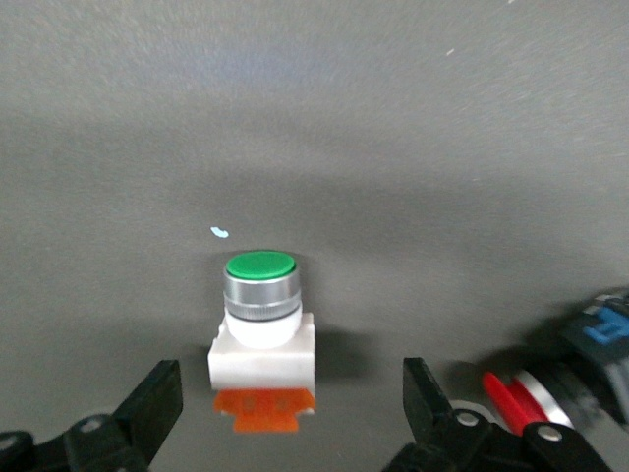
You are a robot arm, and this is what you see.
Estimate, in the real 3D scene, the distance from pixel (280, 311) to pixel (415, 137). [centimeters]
7.8cm
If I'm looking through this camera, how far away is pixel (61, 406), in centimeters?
16.9cm
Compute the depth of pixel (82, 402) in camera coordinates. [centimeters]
16.9cm
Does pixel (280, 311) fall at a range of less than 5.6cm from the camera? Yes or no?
no
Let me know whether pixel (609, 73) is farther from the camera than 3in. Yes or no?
yes
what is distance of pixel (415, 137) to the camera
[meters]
0.136m
